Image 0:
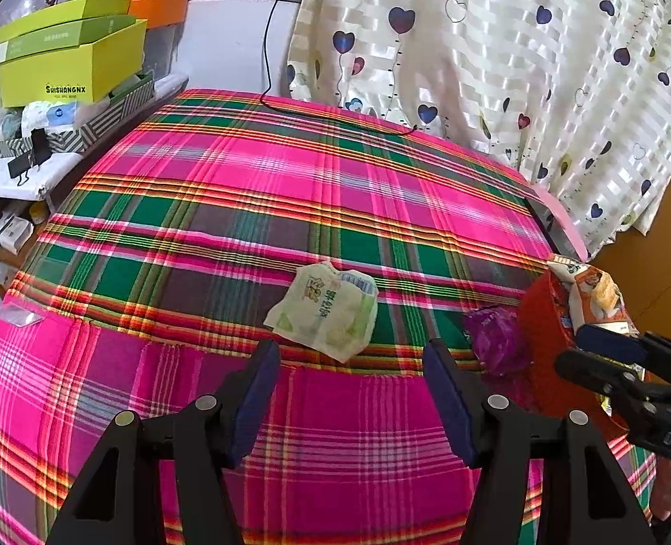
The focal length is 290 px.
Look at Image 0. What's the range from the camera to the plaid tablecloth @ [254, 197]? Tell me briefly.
Maybe 267 millimetres.
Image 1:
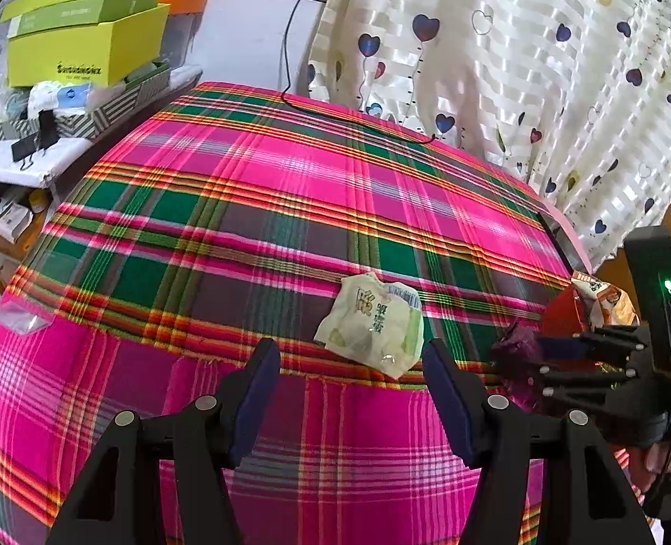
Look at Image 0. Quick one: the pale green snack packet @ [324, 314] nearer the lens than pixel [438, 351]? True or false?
False
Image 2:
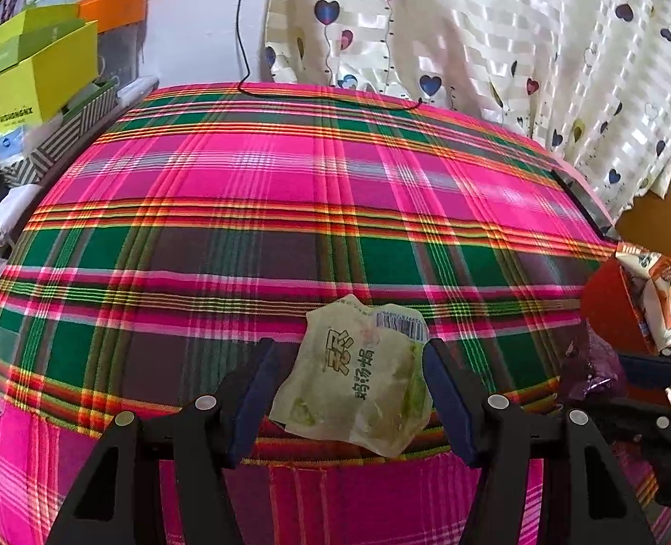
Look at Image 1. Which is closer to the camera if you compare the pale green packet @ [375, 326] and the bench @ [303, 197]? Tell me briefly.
The pale green packet is nearer the lens.
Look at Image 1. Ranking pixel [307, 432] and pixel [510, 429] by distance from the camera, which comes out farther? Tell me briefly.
It would be pixel [307, 432].
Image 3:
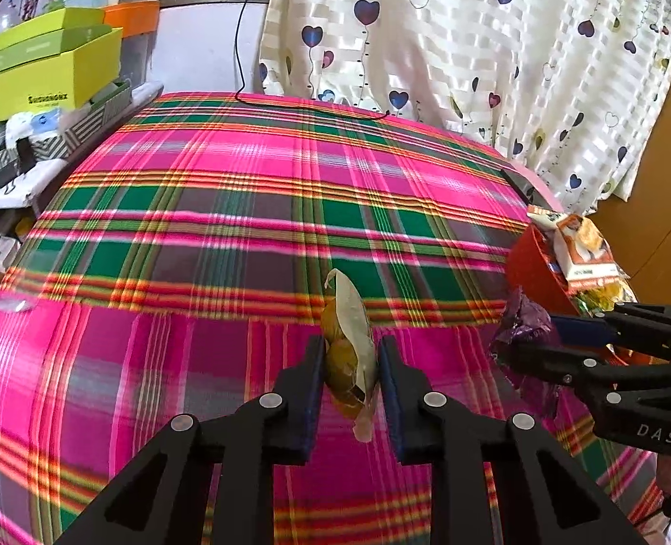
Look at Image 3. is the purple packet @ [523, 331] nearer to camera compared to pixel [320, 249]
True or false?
True
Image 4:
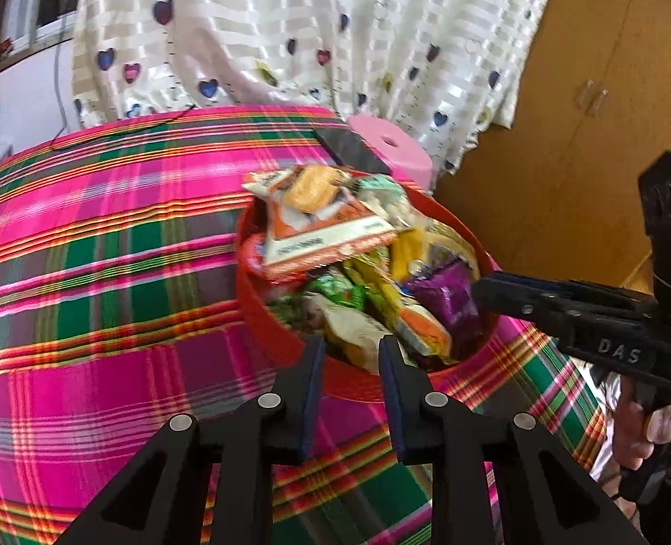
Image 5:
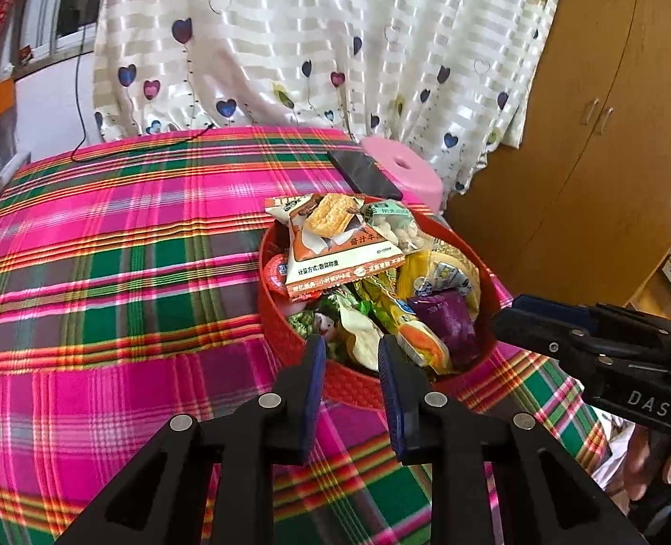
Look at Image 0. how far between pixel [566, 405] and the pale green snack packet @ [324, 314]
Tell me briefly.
212 millimetres
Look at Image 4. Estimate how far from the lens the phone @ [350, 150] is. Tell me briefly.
About 434 millimetres from the camera.
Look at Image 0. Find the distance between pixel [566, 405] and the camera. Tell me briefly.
Looks like 166 millimetres.
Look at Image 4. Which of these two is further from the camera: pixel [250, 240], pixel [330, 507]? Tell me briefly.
Pixel [250, 240], by depth.
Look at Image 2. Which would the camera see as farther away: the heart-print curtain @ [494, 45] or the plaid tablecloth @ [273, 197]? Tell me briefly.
The heart-print curtain sits farther back.
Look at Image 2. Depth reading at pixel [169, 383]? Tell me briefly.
Depth: 115 millimetres.
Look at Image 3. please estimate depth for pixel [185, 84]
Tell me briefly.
540 millimetres, roughly.
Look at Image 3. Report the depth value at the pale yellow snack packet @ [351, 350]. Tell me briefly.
About 101 millimetres.
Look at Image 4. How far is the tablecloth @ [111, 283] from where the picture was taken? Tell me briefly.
The tablecloth @ [111, 283] sits about 195 millimetres away.
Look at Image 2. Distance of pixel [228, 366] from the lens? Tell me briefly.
It's roughly 127 millimetres from the lens.
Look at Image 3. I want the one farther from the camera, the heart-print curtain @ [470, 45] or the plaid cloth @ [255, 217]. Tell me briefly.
The heart-print curtain is further away.
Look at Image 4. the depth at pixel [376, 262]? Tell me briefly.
Pixel [376, 262] sits about 214 millimetres away.
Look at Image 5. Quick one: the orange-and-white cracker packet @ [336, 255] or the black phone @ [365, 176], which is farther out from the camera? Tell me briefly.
The more distant is the black phone.
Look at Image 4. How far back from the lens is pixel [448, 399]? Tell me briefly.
Maybe 77 millimetres.
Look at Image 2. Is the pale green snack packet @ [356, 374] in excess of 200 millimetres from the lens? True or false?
False
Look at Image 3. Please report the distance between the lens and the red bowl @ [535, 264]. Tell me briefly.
Its depth is about 211 millimetres.
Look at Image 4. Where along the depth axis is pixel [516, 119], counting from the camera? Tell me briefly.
Depth: 736 millimetres.
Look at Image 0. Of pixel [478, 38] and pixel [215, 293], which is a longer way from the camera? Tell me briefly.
Pixel [478, 38] is deeper.
